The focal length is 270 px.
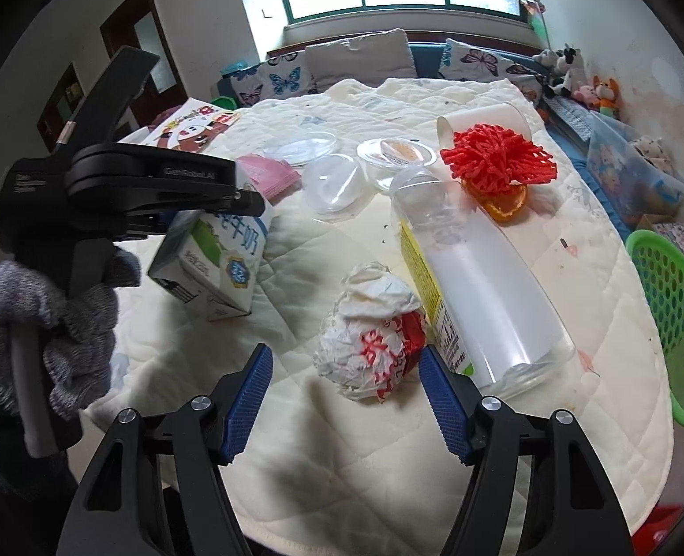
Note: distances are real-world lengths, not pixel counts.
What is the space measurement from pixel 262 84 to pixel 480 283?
177.9cm

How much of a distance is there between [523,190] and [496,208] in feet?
0.098

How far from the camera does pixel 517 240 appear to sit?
177 millimetres

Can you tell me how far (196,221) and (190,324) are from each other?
87mm

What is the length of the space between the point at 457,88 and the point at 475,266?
0.452 meters

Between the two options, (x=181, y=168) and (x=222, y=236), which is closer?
(x=181, y=168)

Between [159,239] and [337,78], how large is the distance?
58.22 inches

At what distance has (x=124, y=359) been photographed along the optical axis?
0.174 m

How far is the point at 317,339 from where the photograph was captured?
15.9 cm

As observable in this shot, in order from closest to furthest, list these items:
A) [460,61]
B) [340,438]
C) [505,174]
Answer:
[340,438] < [505,174] < [460,61]

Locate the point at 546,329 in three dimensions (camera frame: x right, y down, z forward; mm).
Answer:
(127, 32, 132)

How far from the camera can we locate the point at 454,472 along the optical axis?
0.099 meters

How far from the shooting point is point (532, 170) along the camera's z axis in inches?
6.43

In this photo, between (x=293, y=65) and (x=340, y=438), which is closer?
(x=340, y=438)

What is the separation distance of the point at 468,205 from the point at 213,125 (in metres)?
0.565

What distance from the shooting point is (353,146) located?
30.4 cm

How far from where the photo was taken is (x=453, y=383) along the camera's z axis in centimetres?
8.6

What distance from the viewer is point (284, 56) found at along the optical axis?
1229 mm

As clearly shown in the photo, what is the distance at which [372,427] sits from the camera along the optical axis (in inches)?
4.79

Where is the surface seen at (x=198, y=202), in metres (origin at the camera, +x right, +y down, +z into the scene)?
(-0.074, -0.039, 0.122)

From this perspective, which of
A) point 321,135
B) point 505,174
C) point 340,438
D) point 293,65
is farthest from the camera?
point 293,65

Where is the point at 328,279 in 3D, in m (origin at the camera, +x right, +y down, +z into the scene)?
(-0.009, 0.001, 0.186)

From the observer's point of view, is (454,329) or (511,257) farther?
(511,257)
